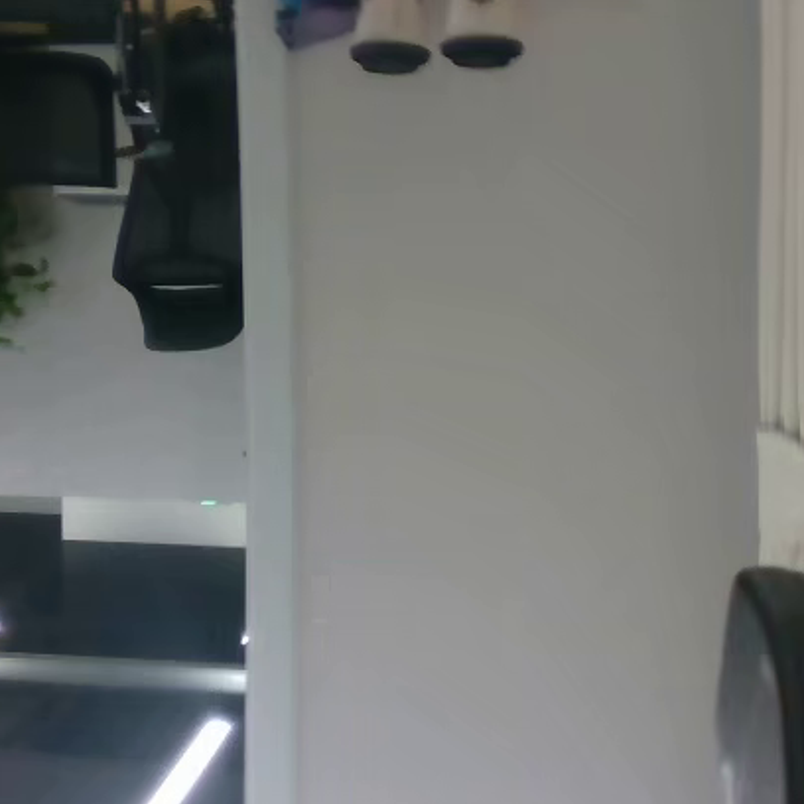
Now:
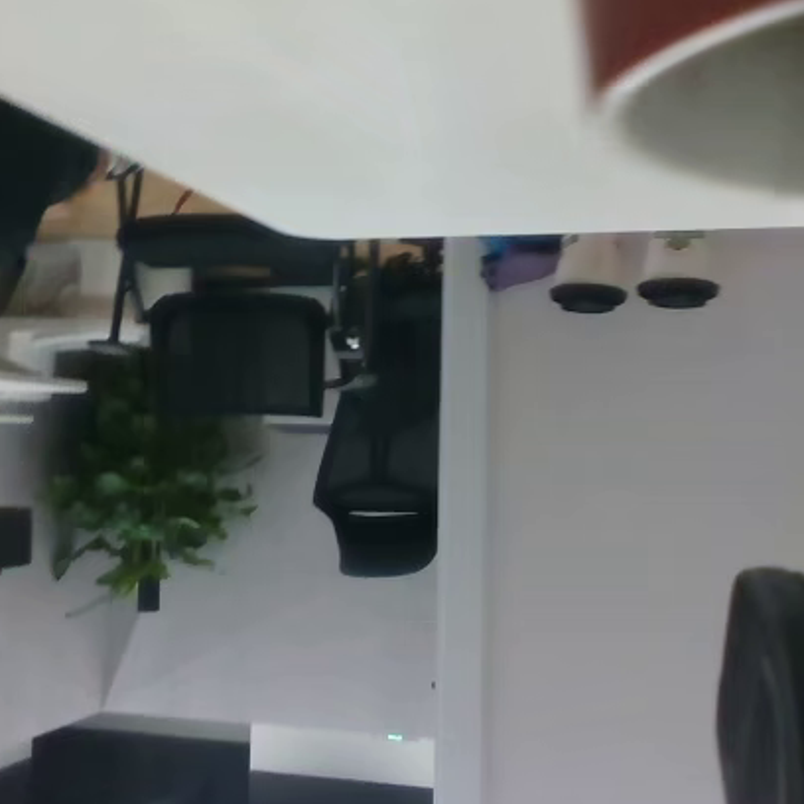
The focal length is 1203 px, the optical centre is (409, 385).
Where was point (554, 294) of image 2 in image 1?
[355, 53]
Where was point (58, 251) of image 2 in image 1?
out of view
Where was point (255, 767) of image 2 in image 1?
[67, 537]
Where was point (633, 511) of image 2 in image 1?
[437, 278]
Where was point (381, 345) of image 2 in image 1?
[174, 109]
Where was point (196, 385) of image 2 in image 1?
out of view
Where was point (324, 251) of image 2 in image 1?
[102, 3]
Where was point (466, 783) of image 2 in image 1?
[278, 542]
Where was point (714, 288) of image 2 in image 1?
[518, 47]
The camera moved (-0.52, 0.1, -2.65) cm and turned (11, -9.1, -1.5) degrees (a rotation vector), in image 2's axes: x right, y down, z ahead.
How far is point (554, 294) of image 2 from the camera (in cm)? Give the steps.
Same point in image 1: (355, 53)
Lens distortion: small
Corrected for the turn = (355, 53) rotated by (-11, 9.1, 1.5) degrees = (551, 292)
Disparity in x = 551 - 554 = -3 px, too small to triangulate
Depth ~ 151.8 cm
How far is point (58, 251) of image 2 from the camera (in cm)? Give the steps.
Same point in image 1: out of view, so can't triangulate
Depth ~ 499.4 cm
